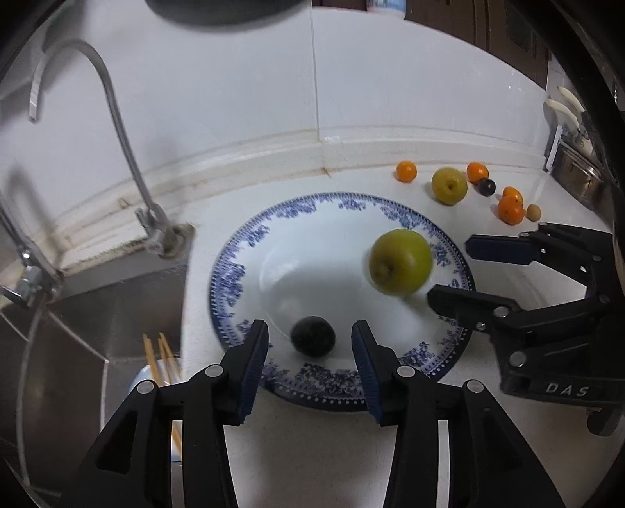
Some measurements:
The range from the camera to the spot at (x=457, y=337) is 5.4 inches.
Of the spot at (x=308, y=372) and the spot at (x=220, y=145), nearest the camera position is the spot at (x=308, y=372).
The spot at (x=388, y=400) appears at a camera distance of 2.6 inches.
